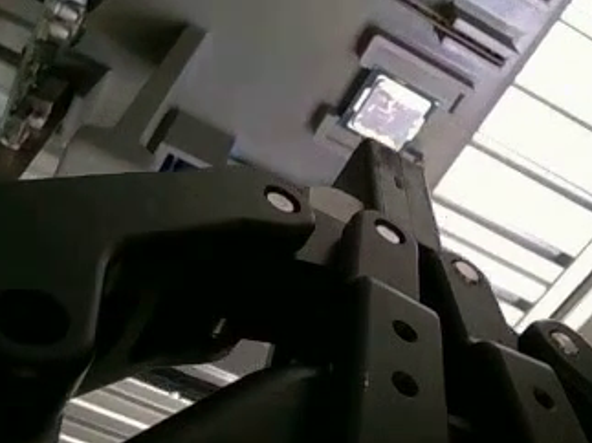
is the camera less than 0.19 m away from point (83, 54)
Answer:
No.
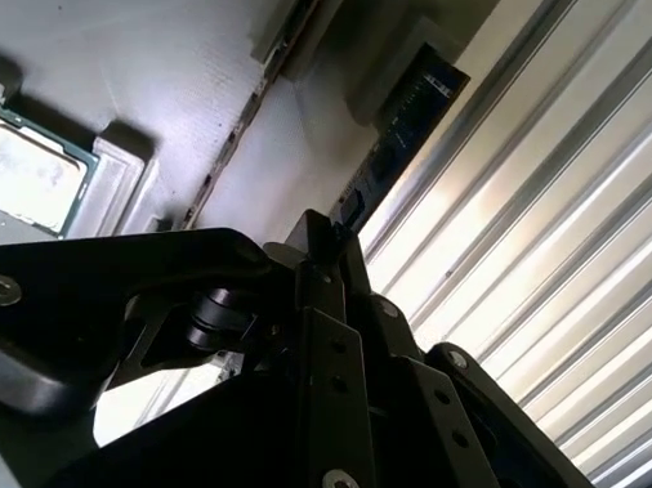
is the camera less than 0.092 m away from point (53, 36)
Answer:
No.
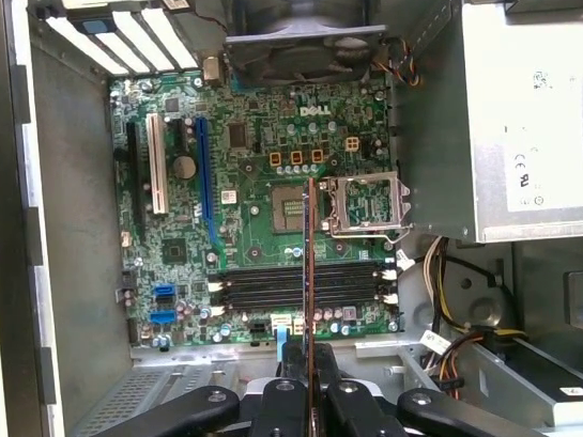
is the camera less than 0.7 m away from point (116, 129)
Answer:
Yes.
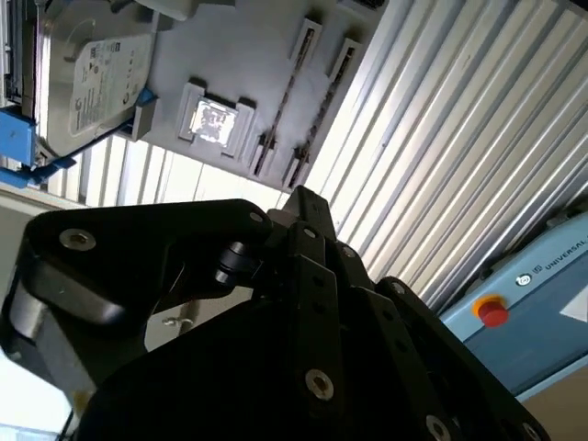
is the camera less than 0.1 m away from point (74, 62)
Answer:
No.
